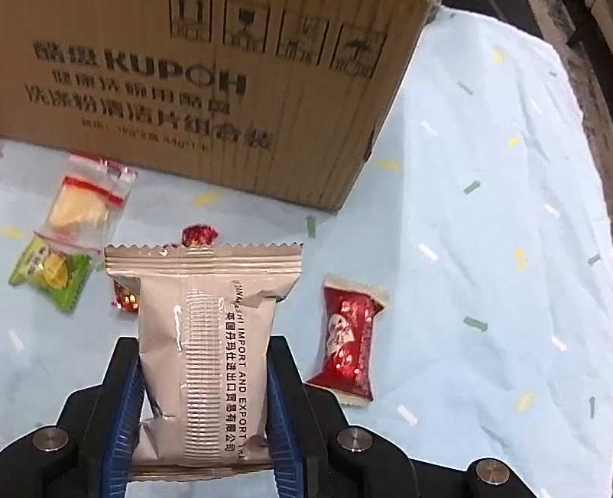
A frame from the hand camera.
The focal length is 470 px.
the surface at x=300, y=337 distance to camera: 24.3 centimeters
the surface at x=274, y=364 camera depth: 10.6 centimeters
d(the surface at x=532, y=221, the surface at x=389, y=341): 14.3 centimeters
